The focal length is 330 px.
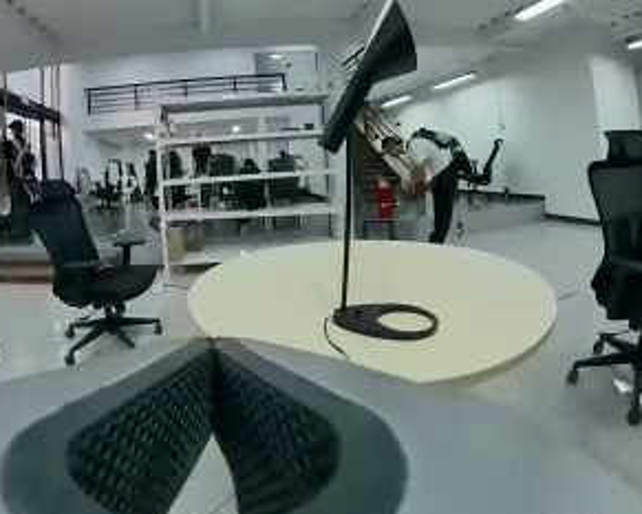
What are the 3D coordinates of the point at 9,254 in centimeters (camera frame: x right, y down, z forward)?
(-358.9, 19.0, 291.2)

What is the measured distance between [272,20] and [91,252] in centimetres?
331.9

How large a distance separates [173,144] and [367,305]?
115.62 inches

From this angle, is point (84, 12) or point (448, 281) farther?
point (84, 12)

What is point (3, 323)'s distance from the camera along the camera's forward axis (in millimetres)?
1956

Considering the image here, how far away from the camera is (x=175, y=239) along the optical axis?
10.617 ft

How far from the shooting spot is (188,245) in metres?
3.589

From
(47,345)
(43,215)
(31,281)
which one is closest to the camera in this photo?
(43,215)

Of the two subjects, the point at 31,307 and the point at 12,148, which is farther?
the point at 12,148

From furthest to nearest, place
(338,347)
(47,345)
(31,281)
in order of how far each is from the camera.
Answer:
(31,281)
(47,345)
(338,347)

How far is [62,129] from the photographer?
13.966 ft

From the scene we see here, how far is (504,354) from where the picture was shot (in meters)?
0.626

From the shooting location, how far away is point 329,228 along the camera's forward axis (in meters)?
4.263

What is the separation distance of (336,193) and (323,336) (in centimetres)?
329.5

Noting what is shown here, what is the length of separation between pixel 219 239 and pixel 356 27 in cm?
319.3

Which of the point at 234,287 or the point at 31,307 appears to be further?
the point at 31,307

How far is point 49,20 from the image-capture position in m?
2.079

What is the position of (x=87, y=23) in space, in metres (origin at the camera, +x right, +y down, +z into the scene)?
(-2.389, -2.441, 2.370)

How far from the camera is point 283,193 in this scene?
4289 mm

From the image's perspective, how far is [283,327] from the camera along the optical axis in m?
0.763

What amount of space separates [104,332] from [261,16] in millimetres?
3632

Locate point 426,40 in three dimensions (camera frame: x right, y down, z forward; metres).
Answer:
(1.583, -2.747, 3.986)

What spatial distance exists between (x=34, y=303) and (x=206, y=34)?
11.158 feet
